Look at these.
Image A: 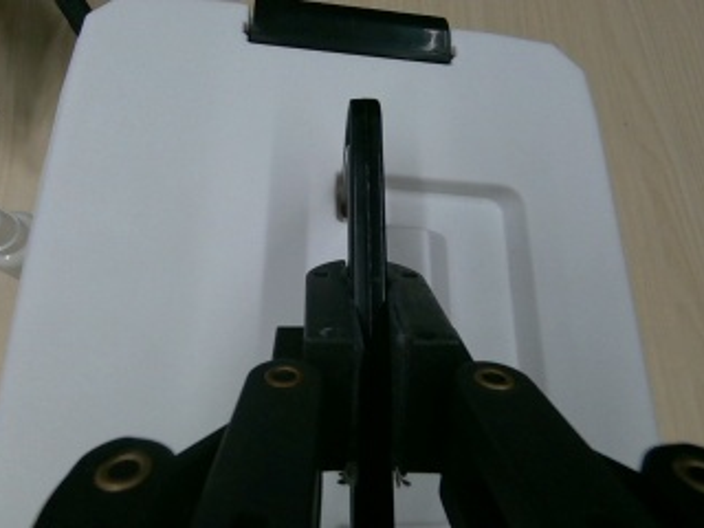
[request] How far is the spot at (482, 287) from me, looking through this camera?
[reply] 157 mm.
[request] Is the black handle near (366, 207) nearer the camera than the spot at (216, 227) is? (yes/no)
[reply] Yes.
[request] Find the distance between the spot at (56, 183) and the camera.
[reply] 140 mm.
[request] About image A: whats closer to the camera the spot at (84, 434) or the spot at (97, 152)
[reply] The spot at (84, 434).
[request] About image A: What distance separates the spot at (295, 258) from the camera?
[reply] 137 mm.
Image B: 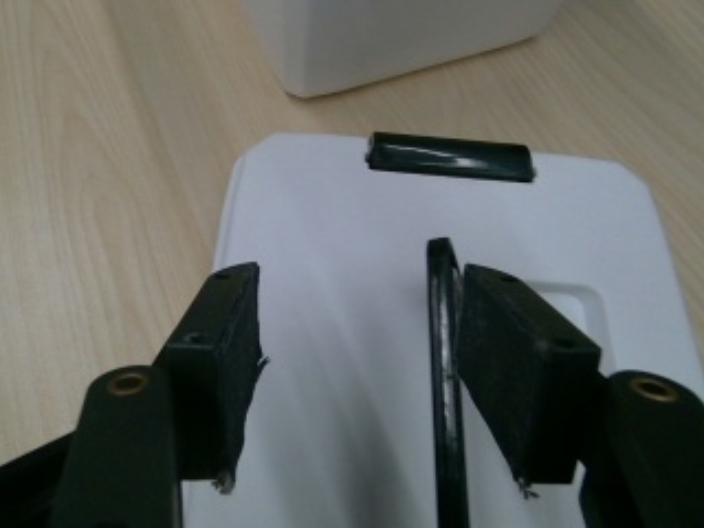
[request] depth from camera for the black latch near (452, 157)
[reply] 203 mm.
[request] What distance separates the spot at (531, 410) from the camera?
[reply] 75 mm.
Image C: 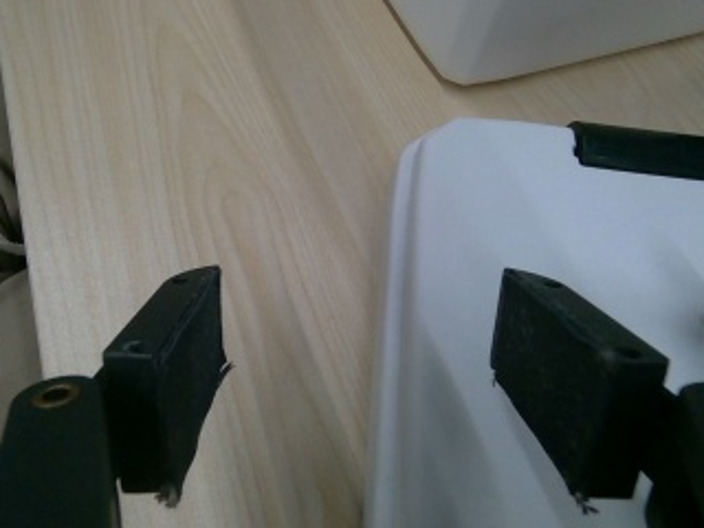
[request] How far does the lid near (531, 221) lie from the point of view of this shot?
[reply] 150 mm.
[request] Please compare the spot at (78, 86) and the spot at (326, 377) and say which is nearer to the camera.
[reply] The spot at (326, 377).
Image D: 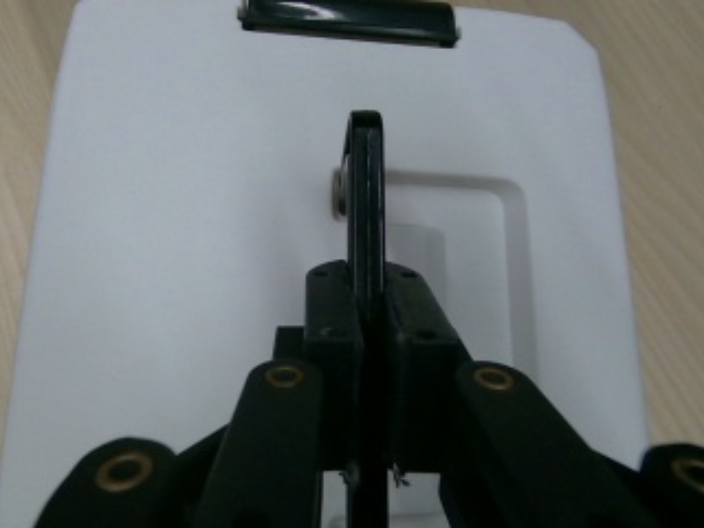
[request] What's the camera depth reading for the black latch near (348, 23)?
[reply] 143 mm.
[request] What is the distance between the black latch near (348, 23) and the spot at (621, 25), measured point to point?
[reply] 224 mm.
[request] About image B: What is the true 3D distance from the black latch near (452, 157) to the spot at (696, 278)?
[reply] 131 mm.
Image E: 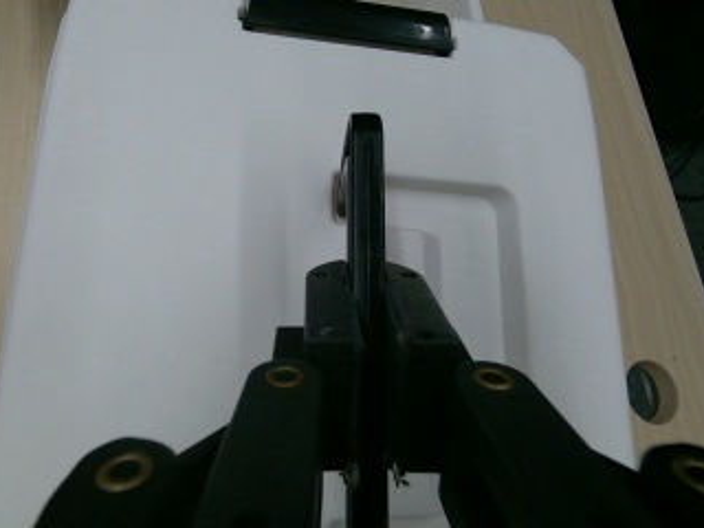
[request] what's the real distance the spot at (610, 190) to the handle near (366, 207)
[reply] 436 mm.
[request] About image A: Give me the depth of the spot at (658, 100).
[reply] 373 mm.
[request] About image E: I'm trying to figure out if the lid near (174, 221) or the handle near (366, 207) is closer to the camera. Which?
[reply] The handle.
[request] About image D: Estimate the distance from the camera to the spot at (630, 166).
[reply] 265 mm.
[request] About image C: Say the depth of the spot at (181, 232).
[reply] 164 mm.
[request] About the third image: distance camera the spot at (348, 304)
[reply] 161 mm.
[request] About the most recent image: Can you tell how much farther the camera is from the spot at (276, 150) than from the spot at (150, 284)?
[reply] 24 mm.
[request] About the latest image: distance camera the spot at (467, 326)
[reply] 150 mm.
